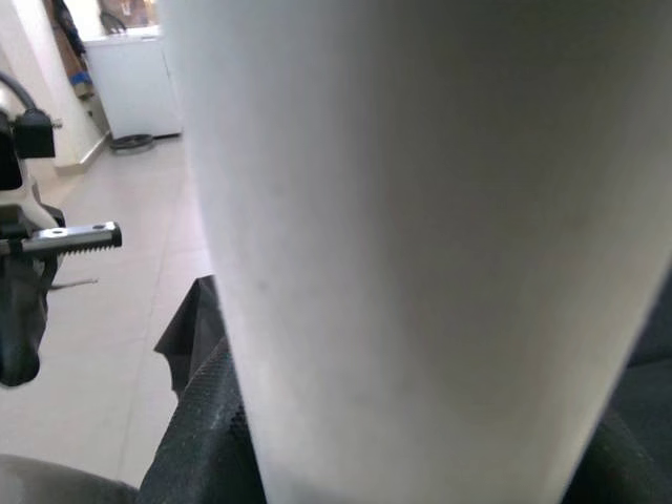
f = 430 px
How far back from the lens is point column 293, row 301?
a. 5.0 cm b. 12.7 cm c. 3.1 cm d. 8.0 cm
a
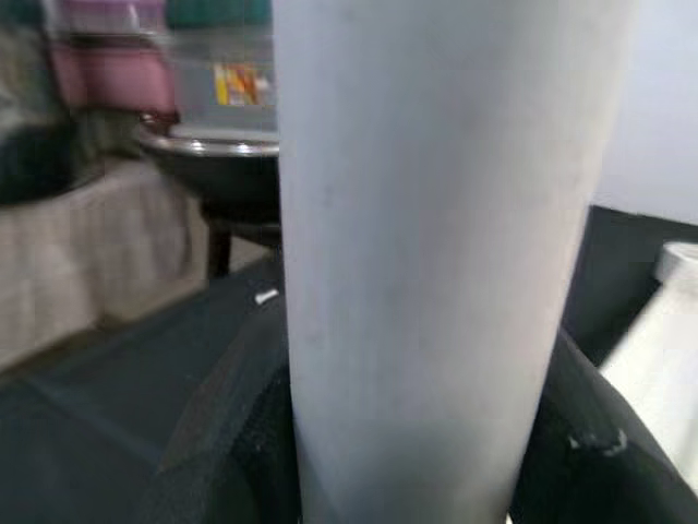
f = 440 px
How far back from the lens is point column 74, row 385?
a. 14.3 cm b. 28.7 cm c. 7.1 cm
b
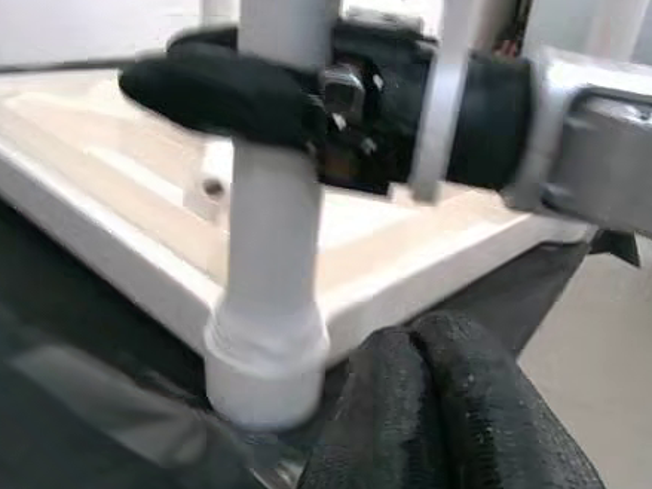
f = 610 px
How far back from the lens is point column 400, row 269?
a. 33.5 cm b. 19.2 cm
a
